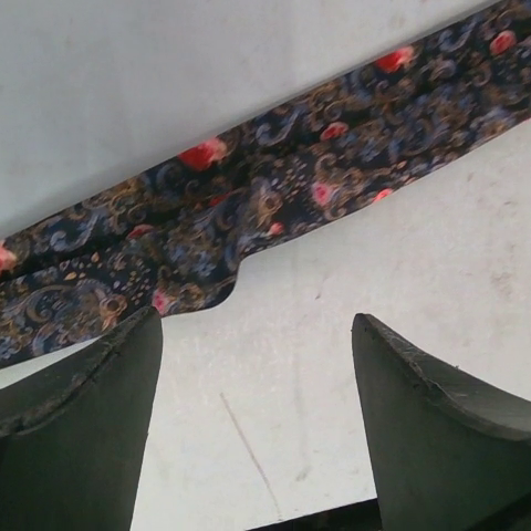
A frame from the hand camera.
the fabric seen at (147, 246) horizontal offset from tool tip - 0.041 m to the left.
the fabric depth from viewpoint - 0.185 m.
